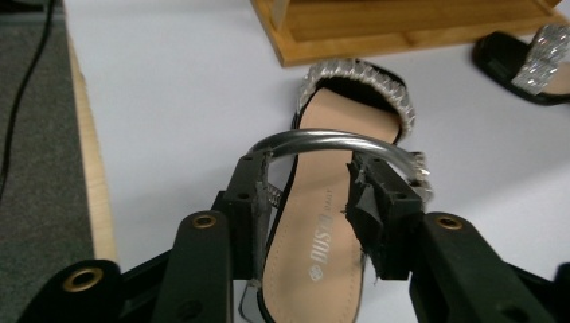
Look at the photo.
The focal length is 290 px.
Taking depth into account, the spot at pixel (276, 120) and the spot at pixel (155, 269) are 18.9cm apart.
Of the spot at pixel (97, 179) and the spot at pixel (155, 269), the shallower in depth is the spot at pixel (155, 269).
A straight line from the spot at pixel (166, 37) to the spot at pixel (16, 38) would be 120.9cm long.
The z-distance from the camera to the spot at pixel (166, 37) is 26.0cm.
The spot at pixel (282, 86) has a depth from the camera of 26.4cm.
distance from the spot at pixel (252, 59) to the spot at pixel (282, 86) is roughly 4.0cm
